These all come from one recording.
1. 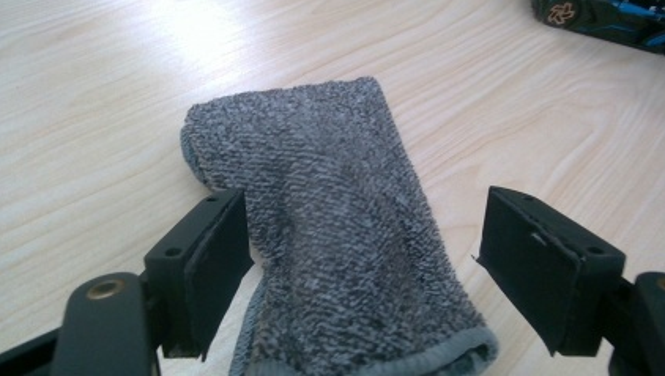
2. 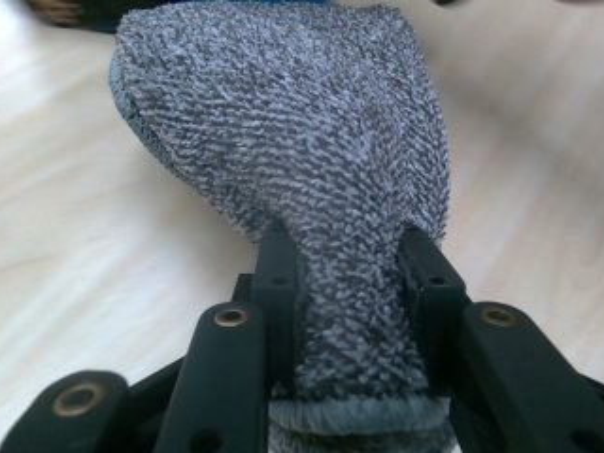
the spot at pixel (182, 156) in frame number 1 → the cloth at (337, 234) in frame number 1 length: 10.7 cm
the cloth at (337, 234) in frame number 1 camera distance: 11.0 cm
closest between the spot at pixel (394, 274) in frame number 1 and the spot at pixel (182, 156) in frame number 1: the spot at pixel (394, 274) in frame number 1
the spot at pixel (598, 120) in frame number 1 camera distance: 21.7 cm
